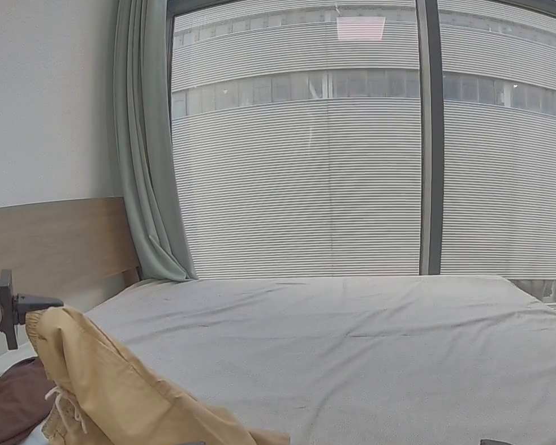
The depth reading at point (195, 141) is 168 centimetres.
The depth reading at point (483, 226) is 128 centimetres.
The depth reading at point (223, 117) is 165 centimetres.
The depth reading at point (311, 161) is 157 centimetres.
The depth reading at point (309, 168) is 157 centimetres.
